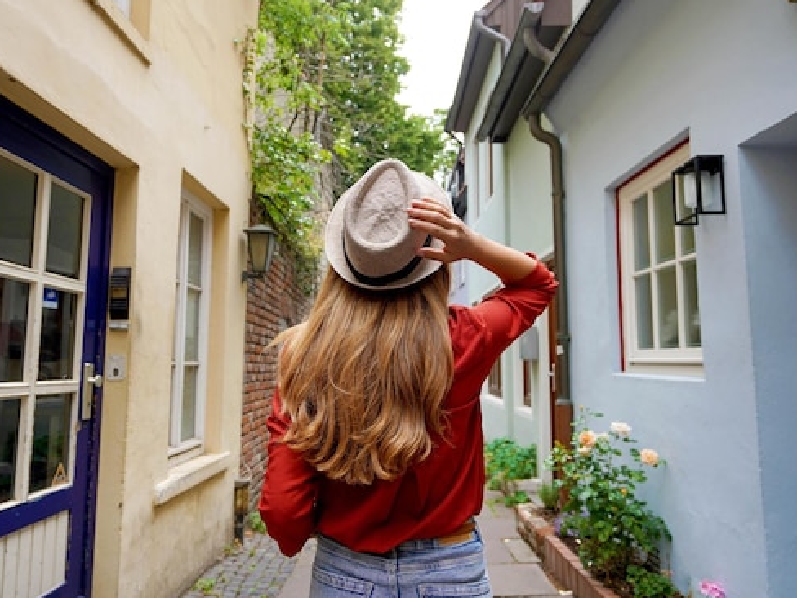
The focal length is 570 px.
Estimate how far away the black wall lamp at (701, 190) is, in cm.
254.9
